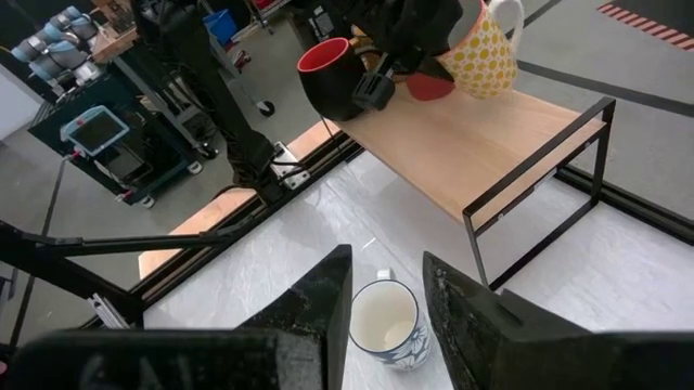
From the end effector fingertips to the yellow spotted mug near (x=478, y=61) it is 37.8 centimetres.
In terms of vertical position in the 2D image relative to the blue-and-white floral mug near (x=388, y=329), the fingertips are further up.
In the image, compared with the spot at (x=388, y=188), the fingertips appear lower.
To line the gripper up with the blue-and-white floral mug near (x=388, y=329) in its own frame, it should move 3.2 centimetres right and 21.3 centimetres down.
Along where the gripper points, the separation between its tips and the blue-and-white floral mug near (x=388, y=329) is 21.0 centimetres.
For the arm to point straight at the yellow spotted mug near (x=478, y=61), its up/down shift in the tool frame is 6.1 centimetres up.
